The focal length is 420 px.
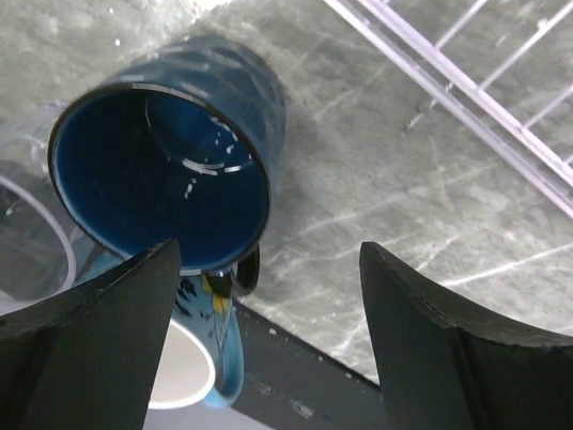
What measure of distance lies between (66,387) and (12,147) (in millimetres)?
156

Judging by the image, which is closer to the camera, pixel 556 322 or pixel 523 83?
pixel 523 83

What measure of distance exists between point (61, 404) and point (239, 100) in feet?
0.384

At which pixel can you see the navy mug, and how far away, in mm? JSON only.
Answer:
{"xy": [172, 169], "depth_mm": 233}

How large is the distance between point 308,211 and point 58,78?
0.165 meters

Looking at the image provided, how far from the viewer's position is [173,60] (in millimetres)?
162

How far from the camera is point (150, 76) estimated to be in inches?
5.61

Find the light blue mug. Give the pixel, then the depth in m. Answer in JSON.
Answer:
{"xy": [200, 355], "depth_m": 0.194}

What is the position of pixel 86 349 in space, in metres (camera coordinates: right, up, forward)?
(-0.039, -0.026, 0.081)

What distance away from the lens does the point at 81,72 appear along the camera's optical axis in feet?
0.748

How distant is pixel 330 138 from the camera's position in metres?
0.236

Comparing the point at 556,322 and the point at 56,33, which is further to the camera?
the point at 556,322

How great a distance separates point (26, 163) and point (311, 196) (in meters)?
0.153

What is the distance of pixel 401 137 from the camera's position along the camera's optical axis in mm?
231

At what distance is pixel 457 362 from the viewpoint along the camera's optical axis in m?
0.066

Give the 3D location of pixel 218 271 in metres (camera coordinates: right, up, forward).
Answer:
(-0.032, -0.027, 0.201)

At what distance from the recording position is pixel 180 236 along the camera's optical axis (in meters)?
0.198

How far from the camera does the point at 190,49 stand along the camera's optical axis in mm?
179

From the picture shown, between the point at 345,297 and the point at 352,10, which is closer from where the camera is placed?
the point at 352,10
